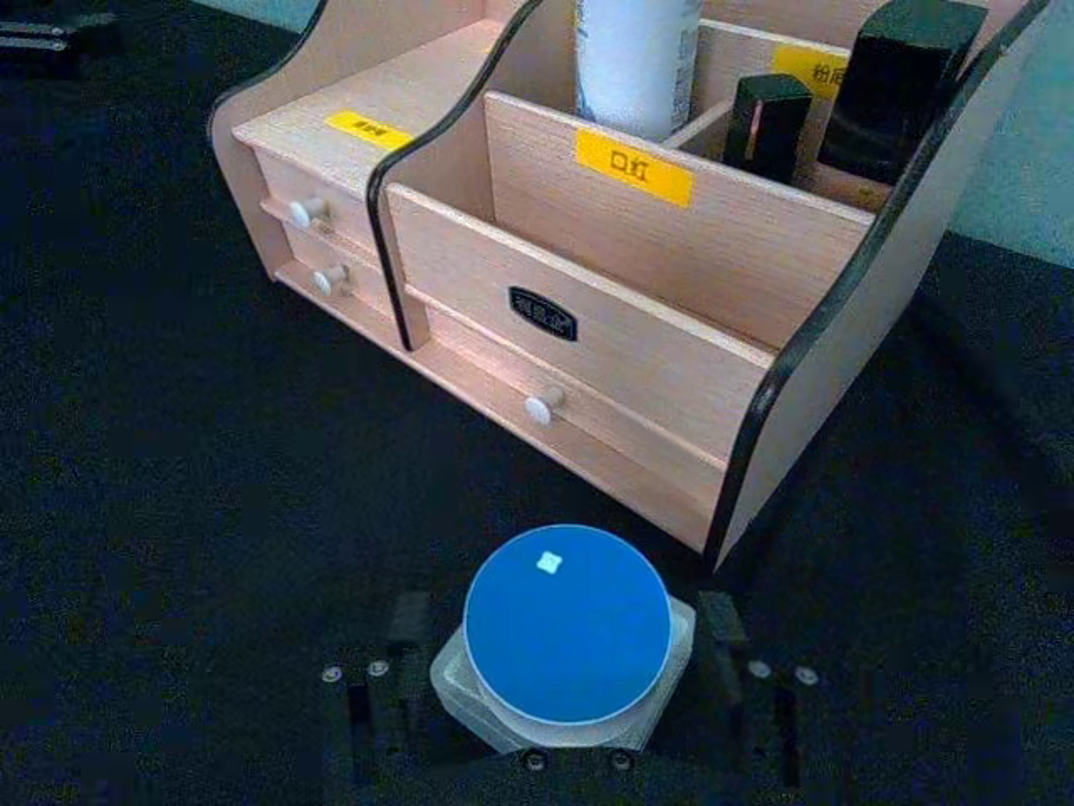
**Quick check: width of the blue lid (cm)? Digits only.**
5.0

